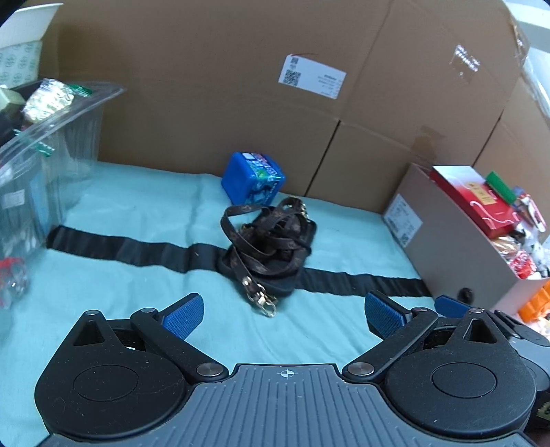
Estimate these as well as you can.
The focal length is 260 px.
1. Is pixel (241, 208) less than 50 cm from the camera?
Yes
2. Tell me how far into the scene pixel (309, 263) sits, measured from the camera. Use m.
Maybe 0.280 m.
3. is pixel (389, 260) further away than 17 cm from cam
Yes
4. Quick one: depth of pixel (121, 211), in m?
Depth: 0.233 m.
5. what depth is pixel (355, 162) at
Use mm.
That's 369 mm.
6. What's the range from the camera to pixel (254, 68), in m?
Estimated at 0.256 m.
